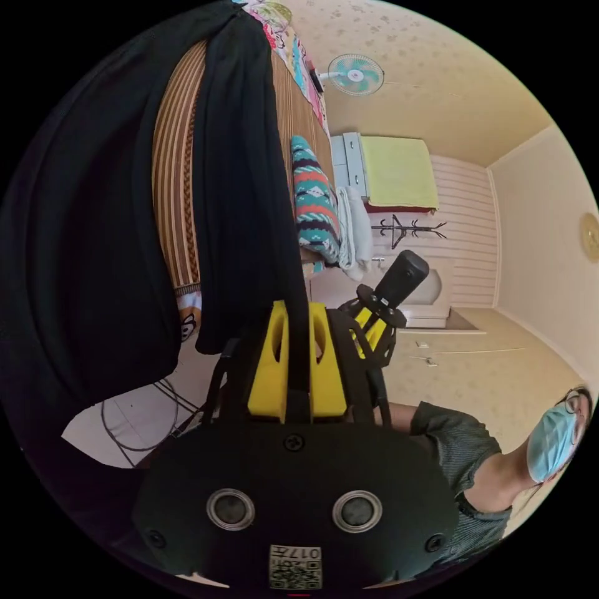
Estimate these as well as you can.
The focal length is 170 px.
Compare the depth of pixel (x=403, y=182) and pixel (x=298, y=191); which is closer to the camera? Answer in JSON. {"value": "pixel (x=298, y=191)"}
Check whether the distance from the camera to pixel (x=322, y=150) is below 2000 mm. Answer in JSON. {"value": true}
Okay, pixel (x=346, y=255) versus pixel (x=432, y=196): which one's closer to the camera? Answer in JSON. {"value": "pixel (x=346, y=255)"}
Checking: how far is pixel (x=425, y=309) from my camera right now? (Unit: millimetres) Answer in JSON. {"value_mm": 2578}
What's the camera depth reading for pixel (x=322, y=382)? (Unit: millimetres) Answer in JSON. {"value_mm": 71}
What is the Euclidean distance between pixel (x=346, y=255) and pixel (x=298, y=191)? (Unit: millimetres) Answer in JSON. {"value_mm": 417}
